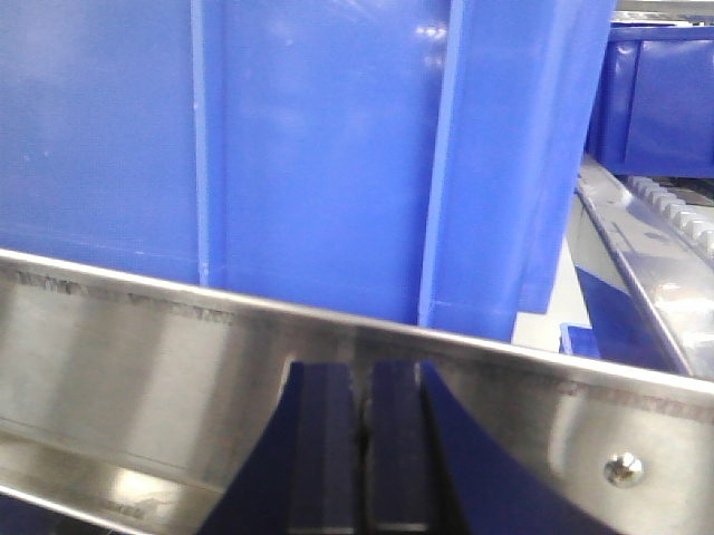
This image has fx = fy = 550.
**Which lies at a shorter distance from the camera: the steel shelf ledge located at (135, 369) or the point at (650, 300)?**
That's the steel shelf ledge located at (135, 369).

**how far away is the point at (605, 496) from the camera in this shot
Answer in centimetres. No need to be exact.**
The point at (605, 496) sits about 16 cm away.

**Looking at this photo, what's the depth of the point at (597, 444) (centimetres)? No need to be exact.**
Roughly 16 cm from the viewpoint.

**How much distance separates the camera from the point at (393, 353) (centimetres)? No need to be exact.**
It's roughly 18 cm from the lens.

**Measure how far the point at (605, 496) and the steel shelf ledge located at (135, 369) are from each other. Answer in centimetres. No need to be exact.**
I'd say 16 cm.

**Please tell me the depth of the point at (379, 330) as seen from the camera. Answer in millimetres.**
The camera is 179 mm from the point at (379, 330).

